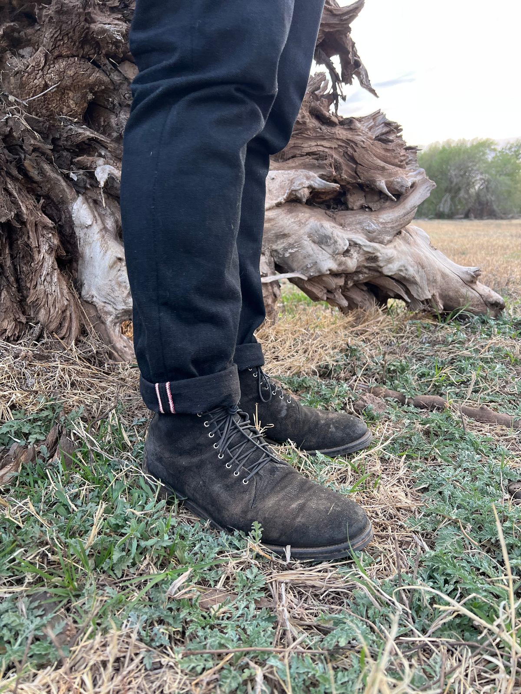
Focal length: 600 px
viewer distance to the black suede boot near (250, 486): 75.5cm.
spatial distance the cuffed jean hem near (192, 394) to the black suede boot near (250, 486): 14.1cm.
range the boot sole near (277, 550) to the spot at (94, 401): 42.9cm.
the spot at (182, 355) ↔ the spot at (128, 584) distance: 25.6cm.
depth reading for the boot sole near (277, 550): 72.4cm.
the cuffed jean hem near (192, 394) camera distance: 72.5cm.
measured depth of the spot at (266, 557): 71.3cm.
